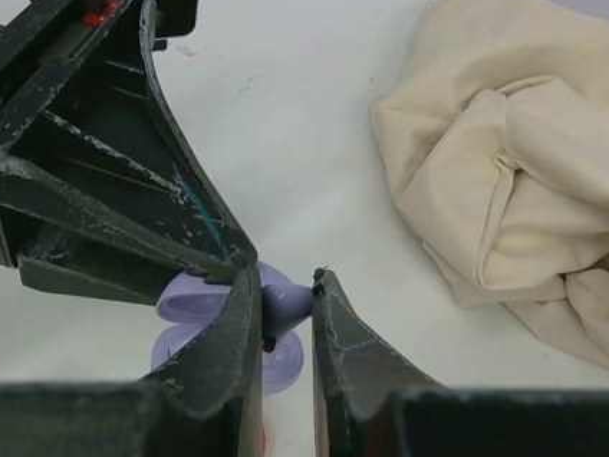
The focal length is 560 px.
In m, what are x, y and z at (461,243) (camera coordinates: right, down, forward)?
(0.099, 0.009, 0.355)

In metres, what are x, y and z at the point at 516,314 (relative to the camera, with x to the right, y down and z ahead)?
(0.153, 0.062, 0.407)

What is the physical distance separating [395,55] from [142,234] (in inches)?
17.19

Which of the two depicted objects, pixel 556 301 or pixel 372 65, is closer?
pixel 556 301

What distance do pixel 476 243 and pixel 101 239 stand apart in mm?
250

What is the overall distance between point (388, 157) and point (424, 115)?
0.04 m

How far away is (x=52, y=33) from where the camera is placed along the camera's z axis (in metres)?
0.19

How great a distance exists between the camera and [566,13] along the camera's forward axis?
16.49 inches

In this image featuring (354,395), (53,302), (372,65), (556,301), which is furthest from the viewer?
(372,65)

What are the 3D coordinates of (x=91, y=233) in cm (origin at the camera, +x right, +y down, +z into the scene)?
(-6.3, 0.1, 16.5)

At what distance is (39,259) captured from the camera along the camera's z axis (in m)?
0.19

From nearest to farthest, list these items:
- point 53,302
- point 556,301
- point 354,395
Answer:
1. point 354,395
2. point 53,302
3. point 556,301

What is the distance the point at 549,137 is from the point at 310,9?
293mm

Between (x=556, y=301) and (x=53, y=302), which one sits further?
(x=556, y=301)

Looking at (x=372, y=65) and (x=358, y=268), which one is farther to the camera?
(x=372, y=65)

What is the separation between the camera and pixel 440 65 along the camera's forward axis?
415 mm

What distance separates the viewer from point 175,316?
0.17 metres

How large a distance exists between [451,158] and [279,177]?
0.14 meters

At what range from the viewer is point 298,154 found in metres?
0.46

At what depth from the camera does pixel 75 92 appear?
0.18 meters

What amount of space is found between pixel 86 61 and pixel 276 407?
244mm

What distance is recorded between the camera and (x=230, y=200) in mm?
426

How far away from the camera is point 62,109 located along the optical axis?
0.570 ft
